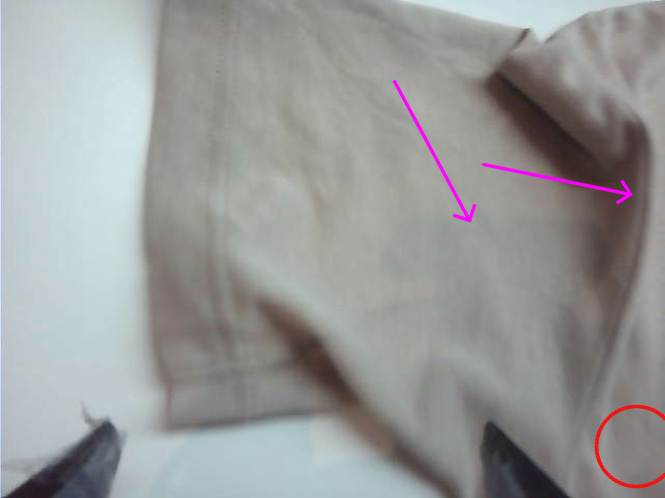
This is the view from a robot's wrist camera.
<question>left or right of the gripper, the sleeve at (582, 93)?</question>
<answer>right</answer>
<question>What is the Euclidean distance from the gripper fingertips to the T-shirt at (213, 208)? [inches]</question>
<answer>about 3.7 inches</answer>
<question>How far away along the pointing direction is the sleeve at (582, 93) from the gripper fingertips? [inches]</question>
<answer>about 6.3 inches</answer>
